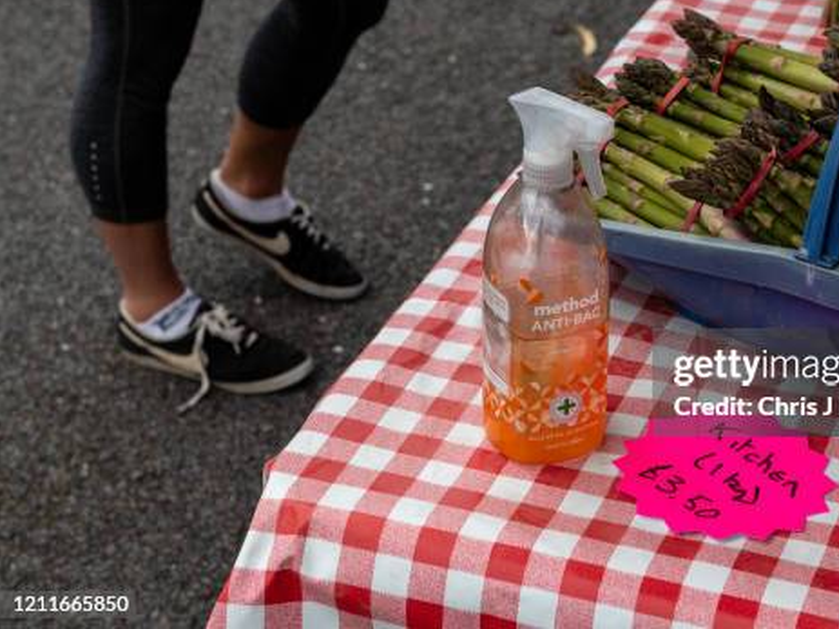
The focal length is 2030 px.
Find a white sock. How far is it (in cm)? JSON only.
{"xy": [250, 203], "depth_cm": 263.3}
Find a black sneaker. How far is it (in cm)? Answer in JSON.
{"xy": [218, 354], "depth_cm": 247.9}
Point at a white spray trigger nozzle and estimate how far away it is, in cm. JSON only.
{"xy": [560, 140], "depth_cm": 131.5}
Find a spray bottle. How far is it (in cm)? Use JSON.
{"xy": [546, 290], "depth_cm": 134.7}
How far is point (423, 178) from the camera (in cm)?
307.1
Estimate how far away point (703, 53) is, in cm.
168.8
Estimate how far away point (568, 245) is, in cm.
135.2
